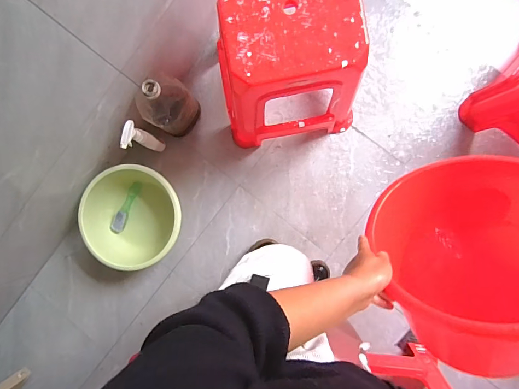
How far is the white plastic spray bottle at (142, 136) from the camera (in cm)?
110.3
